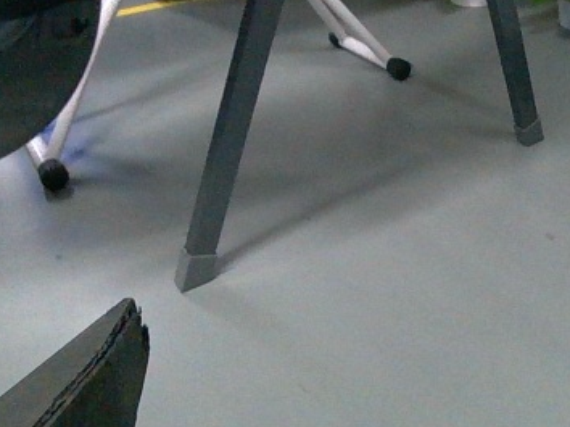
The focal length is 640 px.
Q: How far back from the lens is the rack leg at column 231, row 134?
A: ~79.8 cm
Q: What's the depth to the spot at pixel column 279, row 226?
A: ~106.2 cm
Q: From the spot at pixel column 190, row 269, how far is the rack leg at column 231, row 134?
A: ~24.1 cm
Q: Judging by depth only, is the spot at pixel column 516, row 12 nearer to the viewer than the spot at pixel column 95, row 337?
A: nope
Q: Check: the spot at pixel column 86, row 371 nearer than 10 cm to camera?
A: yep
